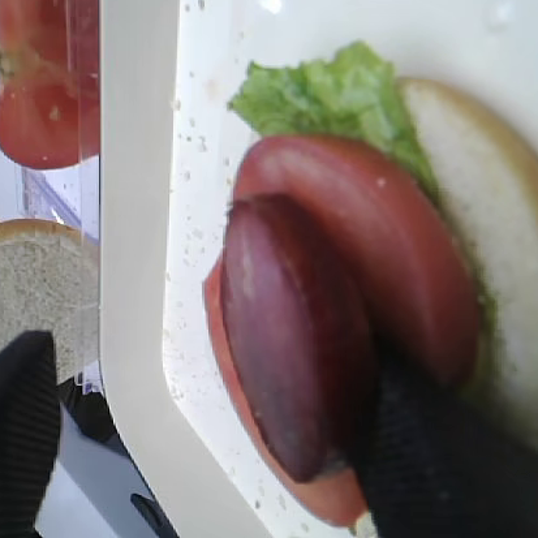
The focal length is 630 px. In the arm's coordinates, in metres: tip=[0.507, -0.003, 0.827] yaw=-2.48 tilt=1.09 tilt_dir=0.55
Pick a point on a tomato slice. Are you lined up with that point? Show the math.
Tomato slice: at (399, 253)
Where the gripper would land if lowered vertically: (243, 370)
Gap right in the picture ~ 0.021 m
Gap up in the picture ~ 0.029 m
Picture right, in the arm's axes = (cos(yaw), sin(yaw)) = (cos(-2.48), sin(-2.48)) = (-0.789, -0.614)
Picture up, in the arm's axes = (-sin(yaw), cos(yaw)) = (0.614, -0.789)
Move = gap right * picture right + gap up * picture up = 0.021 * (-0.789, -0.614) + 0.029 * (0.614, -0.789) = (0.001, -0.036) m
Target = tip + move = (0.507, -0.003) + (0.001, -0.036) = (0.508, -0.039) m
Distance to move = sqrt(0.001**2 + (-0.036)**2) = 0.036 m
Lined up (within 0.02 m)? 0.036 >= 0.02, so no
